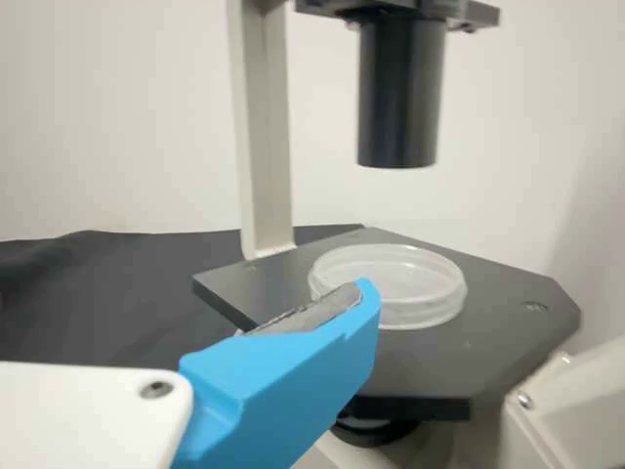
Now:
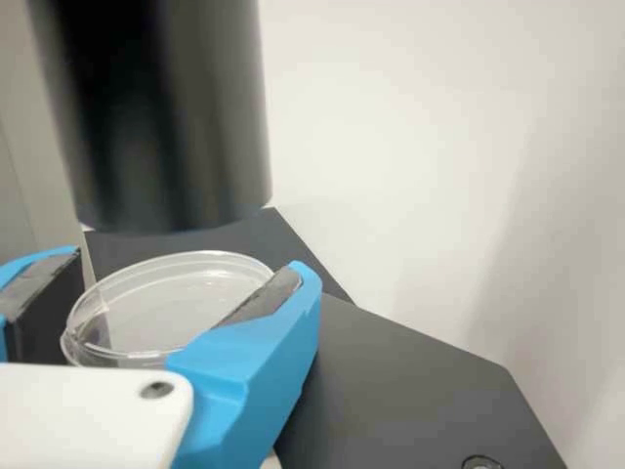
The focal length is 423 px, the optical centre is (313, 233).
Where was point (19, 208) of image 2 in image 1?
[261, 180]
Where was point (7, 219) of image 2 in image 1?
[256, 185]
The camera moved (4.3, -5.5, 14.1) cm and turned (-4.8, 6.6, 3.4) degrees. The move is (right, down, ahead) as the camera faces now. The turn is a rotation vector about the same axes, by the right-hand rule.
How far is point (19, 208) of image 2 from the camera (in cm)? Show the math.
In image 1: (261, 180)
Lens distortion: small
Without the rotation = (261, 180) rotated by (4.8, -6.6, -3.4) degrees = (205, 147)
Parallax in x = 205 - 19 = 186 px
Pixels from centre = 205 - 313 = -108 px
Depth = (focal length * move right - pixels from centre * move ahead) / parallax = (423 * 4.3 - (-108) * 14.1) / 186 = (1818.9 - (-1522.8)) / 186 = 3341.7 / 186 = 18.0 cm
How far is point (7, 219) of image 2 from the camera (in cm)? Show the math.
In image 1: (256, 185)
Lens distortion: small
Without the rotation = (256, 185) rotated by (4.8, -6.6, -3.4) degrees = (200, 152)
Parallax in x = 200 - 7 = 193 px
Pixels from centre = 200 - 313 = -113 px
Depth = (focal length * move right - pixels from centre * move ahead) / parallax = (423 * 4.3 - (-113) * 14.1) / 193 = (1818.9 - (-1593.3)) / 193 = 3412.2 / 193 = 17.7 cm
